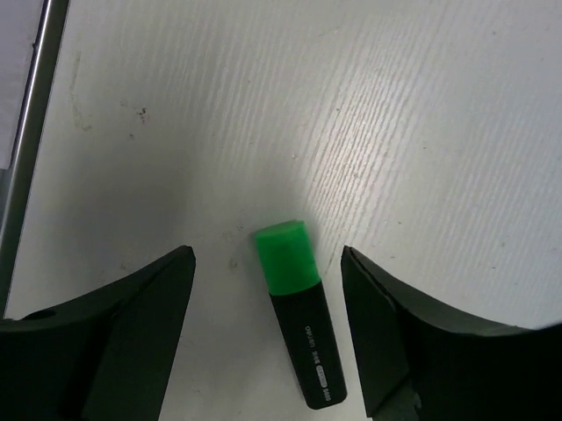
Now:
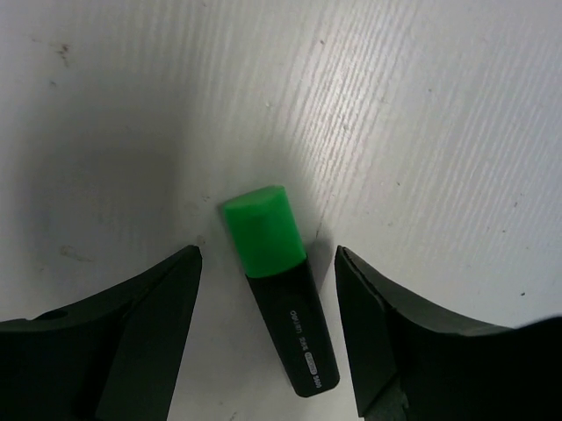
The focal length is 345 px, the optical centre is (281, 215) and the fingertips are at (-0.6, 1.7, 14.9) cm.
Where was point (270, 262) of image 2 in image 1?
[290, 283]
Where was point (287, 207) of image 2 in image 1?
[306, 238]
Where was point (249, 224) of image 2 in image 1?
[274, 250]
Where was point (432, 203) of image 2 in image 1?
[429, 239]
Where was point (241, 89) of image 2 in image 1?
[273, 143]
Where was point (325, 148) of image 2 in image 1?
[338, 191]
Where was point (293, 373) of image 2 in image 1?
[306, 385]
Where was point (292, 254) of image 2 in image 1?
[308, 276]
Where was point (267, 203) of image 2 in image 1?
[289, 233]
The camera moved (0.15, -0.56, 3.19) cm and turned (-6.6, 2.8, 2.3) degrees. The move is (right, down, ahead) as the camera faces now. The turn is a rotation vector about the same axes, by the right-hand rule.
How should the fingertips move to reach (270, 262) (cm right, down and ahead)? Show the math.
Same point in image 1: (290, 283)
Lens distortion: small
Corrected for the turn = (290, 283) rotated by (6.6, -2.8, -2.3) degrees = (275, 242)
Parallax in y = 242 - 262 = -20 px
Pixels from centre = 242 - 215 = 27 px
Depth = (focal length * move down - pixels from centre * move ahead) / parallax = (345 * (-0.56) - 27 * 3.19) / (-20) = (-193.2 - 86.13) / (-20) = -279.33 / (-20) = 14.0 cm
Right of the camera = (x - centre x) * depth / focal length = (270 - 281) * 14.0 / 345 = -0.4 cm
Down from the camera = (y - centre y) * depth / focal length = (262 - 215) * 14.0 / 345 = 1.9 cm
Offset = (right, down, depth) - fingertips = (-0.4, 1.9, 14.0) - (-0.6, 1.7, 14.9) = (0.2, 0.2, -0.9) cm
Between the fingers? yes
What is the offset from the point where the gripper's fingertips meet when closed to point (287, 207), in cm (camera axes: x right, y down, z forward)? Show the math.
Same point in image 1: (306, 238)
Lens distortion: small
Corrected for the turn = (306, 238) rotated by (6.6, -2.8, -2.3) degrees = (289, 198)
Parallax in y = 198 - 207 = -9 px, too small to triangulate
Depth ~ 13.9 cm
Right of the camera = (x - centre x) * depth / focal length = (287 - 281) * 13.9 / 345 = 0.2 cm
Down from the camera = (y - centre y) * depth / focal length = (207 - 215) * 13.9 / 345 = -0.3 cm
Offset = (right, down, depth) - fingertips = (0.2, -0.3, 13.9) - (-0.6, 1.7, 14.9) = (0.8, -2.0, -1.0) cm
Between the fingers? no
